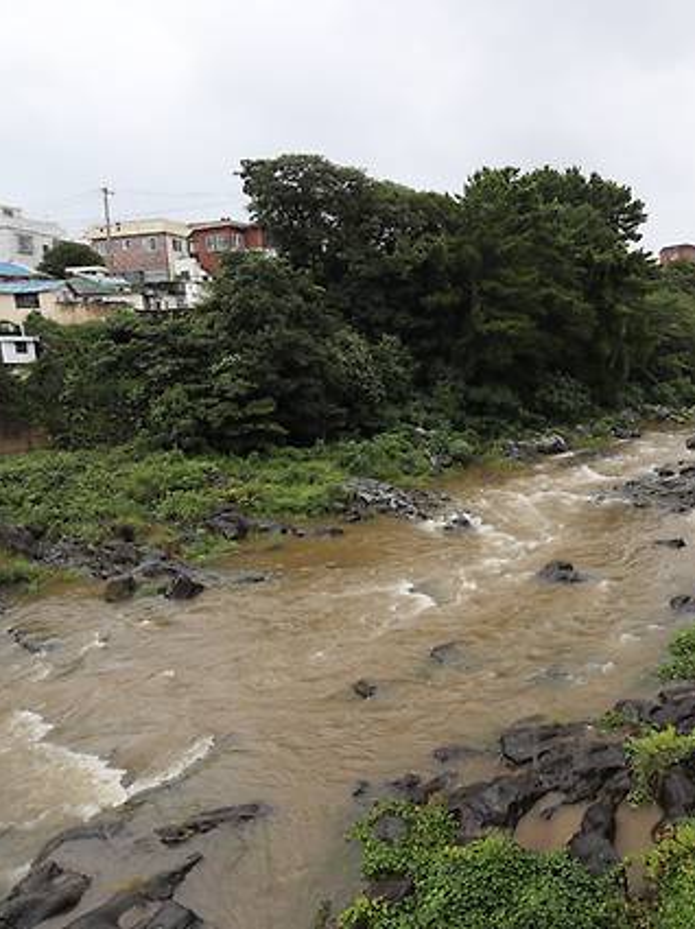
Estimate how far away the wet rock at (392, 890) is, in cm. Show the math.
Edge pixels: (367, 888), (412, 888)
Physical size ≈ 38.0 cm
Apparent size = 412 − 367 = 45 px
Focal length ≈ 740 px
Depth = focal length × physical size / apparent size = 740 × 38.0 / 45 = 624.9 cm
